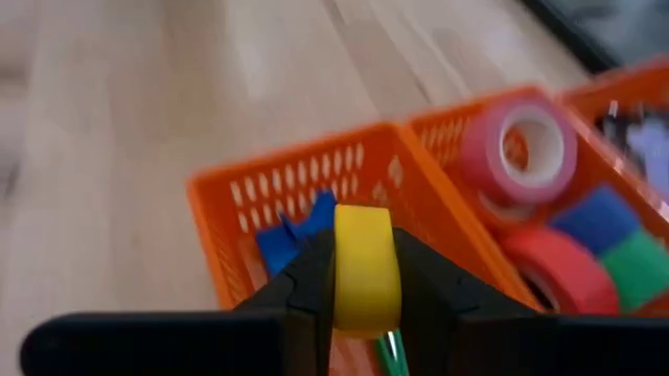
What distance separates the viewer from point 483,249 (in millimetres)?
153

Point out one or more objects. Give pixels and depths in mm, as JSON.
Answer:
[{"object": "small yellow stapler", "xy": [365, 265], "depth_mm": 89}]

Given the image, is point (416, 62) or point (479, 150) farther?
point (416, 62)

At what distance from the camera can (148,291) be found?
0.575 feet

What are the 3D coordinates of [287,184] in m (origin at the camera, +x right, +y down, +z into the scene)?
(-0.024, -0.002, 0.179)

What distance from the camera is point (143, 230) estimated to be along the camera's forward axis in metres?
0.191

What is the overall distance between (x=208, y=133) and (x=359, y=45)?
16.1 centimetres

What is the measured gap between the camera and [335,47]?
29.9cm

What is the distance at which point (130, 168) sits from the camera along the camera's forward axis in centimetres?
20.9

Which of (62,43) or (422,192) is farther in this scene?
(62,43)

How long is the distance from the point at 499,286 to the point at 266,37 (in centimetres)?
26.2

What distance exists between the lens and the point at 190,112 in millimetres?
239

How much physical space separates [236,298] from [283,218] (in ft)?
0.185

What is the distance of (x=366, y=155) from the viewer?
0.190 metres

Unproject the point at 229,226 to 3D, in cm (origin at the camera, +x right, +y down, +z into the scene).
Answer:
(-5.4, 2.0, 17.7)

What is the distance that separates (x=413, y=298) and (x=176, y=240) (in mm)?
155

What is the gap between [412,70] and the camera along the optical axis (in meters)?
0.299

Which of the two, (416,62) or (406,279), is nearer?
(406,279)
